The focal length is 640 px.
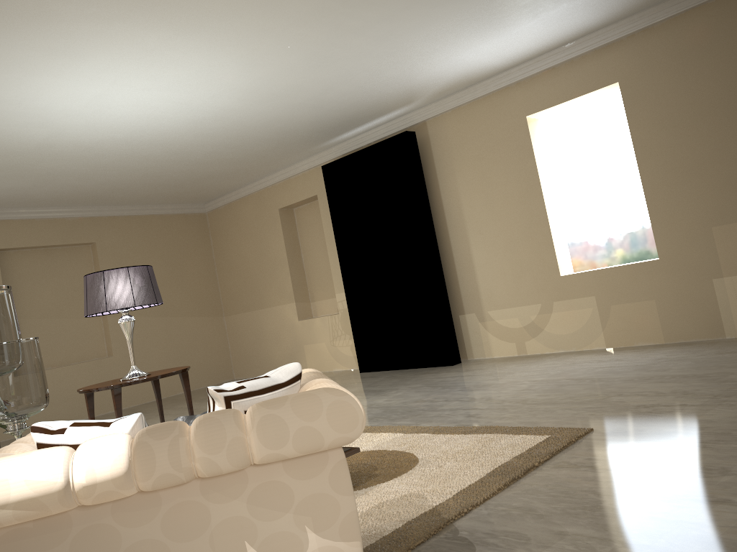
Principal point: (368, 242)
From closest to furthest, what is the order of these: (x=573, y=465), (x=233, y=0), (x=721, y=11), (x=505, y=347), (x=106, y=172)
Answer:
1. (x=573, y=465)
2. (x=233, y=0)
3. (x=721, y=11)
4. (x=505, y=347)
5. (x=106, y=172)

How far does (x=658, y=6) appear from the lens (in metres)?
4.44

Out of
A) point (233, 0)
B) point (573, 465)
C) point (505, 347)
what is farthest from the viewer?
point (505, 347)

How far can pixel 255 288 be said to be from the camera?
26.0 feet

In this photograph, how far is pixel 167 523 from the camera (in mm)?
1306

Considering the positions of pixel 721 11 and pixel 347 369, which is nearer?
pixel 721 11

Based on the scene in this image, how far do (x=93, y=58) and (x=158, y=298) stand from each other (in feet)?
4.87

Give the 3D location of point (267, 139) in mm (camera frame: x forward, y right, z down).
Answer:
(5993, -951, -968)

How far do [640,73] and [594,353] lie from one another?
2080 millimetres

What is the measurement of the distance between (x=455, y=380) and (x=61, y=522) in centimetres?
372

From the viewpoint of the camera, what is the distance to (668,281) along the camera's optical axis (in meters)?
4.56

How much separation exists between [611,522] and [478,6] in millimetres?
3131

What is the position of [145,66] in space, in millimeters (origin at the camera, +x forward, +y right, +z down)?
(3900, -1367, -1075)

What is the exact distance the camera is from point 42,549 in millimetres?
1259

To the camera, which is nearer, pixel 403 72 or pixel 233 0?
pixel 233 0

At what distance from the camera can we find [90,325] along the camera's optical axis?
7.31 m

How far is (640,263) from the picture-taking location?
469 centimetres

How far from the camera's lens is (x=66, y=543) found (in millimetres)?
1268

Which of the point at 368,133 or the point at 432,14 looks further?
the point at 368,133

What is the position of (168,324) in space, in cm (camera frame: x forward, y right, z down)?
(784, -247, 102)

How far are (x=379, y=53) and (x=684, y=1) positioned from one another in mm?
2098

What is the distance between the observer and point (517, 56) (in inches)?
197

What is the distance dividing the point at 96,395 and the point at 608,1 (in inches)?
250
